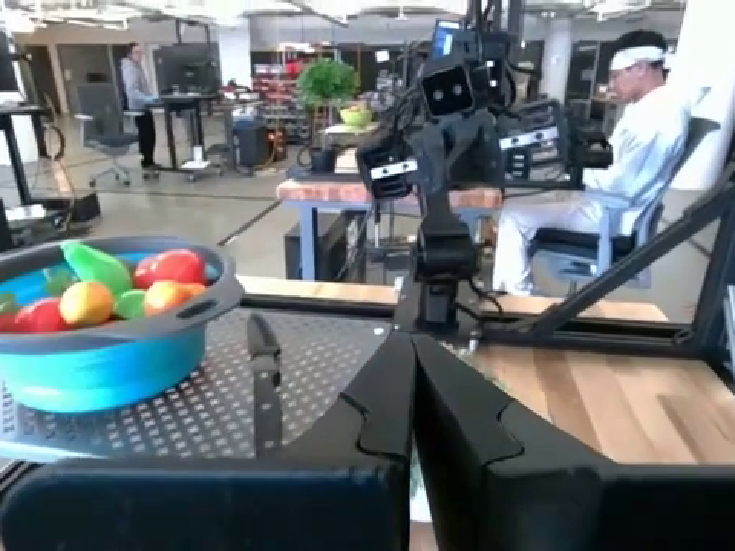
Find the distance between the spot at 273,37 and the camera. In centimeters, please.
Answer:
~486 cm
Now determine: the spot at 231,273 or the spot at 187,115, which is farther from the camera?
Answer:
The spot at 187,115
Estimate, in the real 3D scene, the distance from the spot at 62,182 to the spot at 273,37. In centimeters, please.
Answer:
~241 cm
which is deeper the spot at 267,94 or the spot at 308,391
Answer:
The spot at 267,94
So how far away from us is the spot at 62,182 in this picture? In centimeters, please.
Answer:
~441 cm
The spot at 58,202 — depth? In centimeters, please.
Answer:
~389 cm
